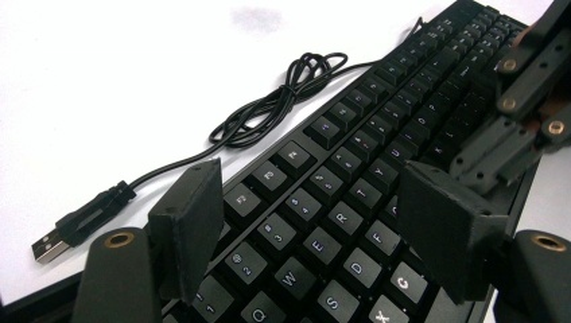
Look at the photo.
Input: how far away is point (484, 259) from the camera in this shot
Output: Its depth is about 6.5 cm.
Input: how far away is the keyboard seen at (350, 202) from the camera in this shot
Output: Its depth is about 15.0 cm.
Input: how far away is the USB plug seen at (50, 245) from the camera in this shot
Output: Its depth is about 12.8 cm.
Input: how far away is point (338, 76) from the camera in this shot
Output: Its depth is about 23.7 cm.
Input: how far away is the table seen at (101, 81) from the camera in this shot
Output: Its depth is about 19.7 cm.
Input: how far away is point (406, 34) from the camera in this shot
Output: Its depth is about 29.2 cm.
